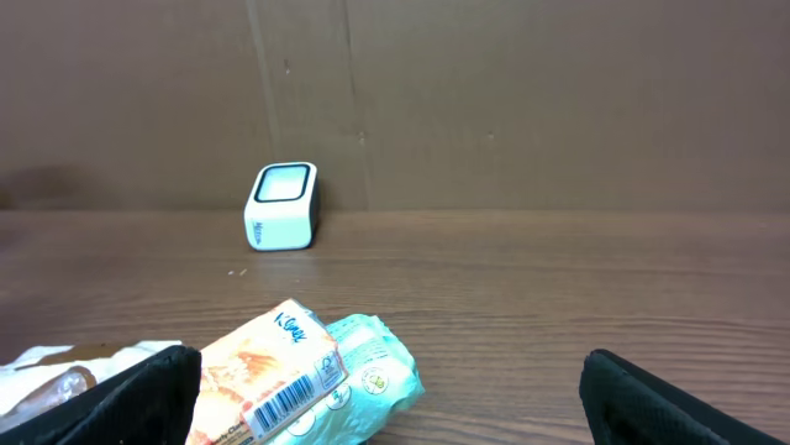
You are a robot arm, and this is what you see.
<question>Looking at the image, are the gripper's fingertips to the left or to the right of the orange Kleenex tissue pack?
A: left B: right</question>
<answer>B</answer>
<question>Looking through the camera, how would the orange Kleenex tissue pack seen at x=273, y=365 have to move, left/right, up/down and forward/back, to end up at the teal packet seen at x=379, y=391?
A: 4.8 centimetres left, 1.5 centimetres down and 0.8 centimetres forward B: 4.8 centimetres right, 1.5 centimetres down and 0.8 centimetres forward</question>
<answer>B</answer>
